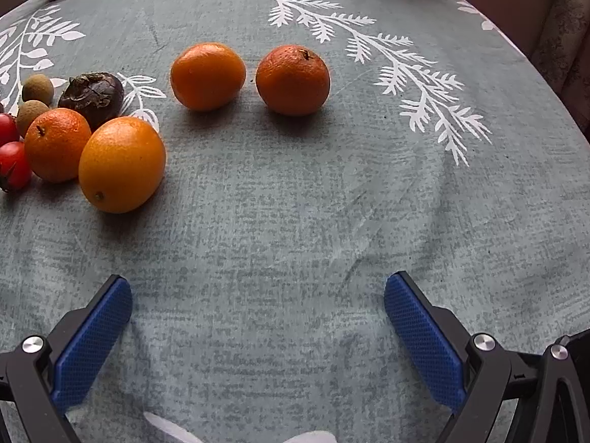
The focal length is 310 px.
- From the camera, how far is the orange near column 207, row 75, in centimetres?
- 15.1 cm.
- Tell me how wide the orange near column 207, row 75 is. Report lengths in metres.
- 0.041 m.
